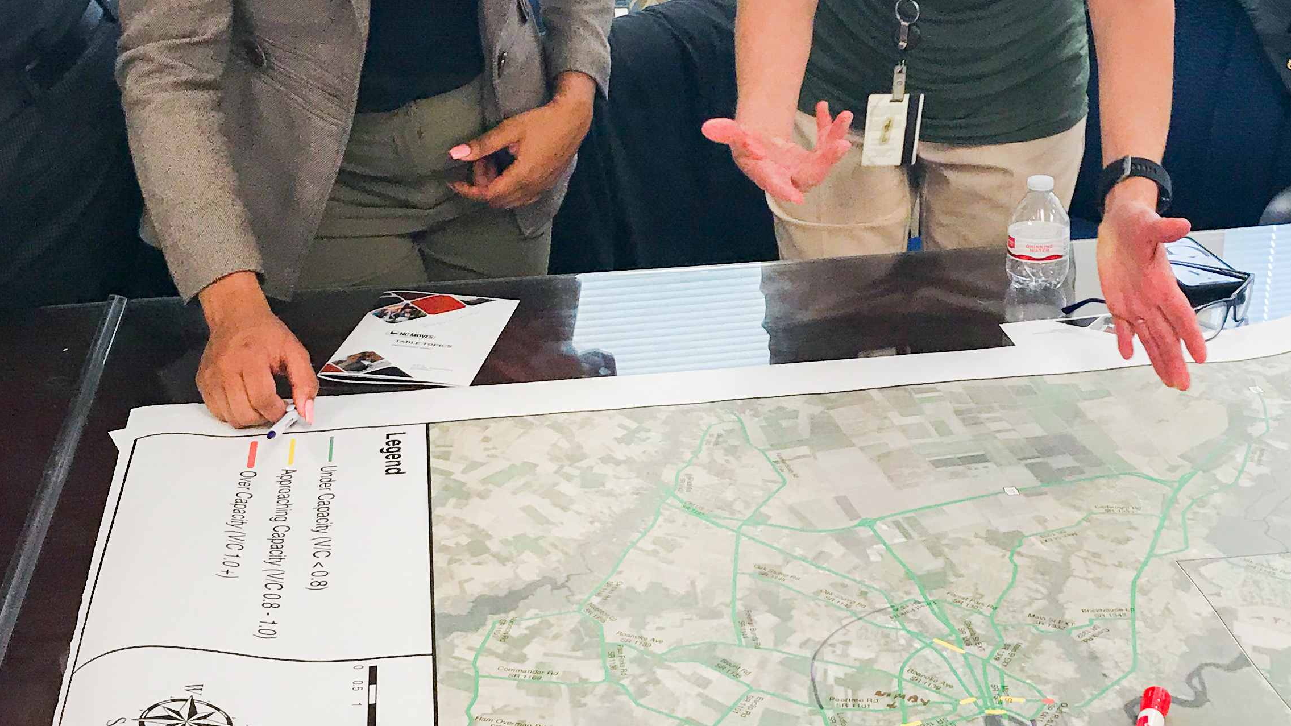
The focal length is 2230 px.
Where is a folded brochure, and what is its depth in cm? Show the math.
Location: (419, 340)
Opposite edges: (318, 373), (513, 312)
Size in pixels = √((513 - 318)² + (373 - 312)²) = 204 px
Physical size ≈ 17.0 cm
Distance from the camera = focal length · physical size / size in pixels = 2230 · 17.0 / 204 = 185.8 cm
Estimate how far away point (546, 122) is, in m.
2.113
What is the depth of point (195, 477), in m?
1.661
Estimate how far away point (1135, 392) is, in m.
1.783
